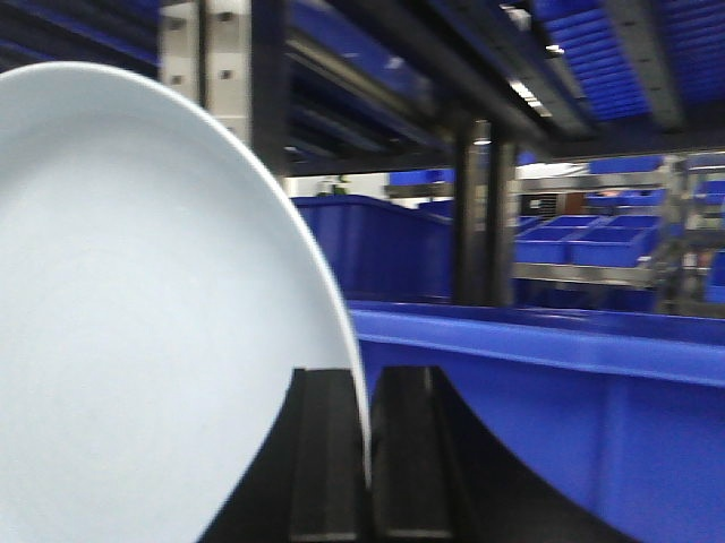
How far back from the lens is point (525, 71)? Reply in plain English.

76.4 centimetres, roughly.

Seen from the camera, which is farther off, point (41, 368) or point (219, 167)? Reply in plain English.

That would be point (41, 368).

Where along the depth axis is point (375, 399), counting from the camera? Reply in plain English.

Looks like 10.3 centimetres.

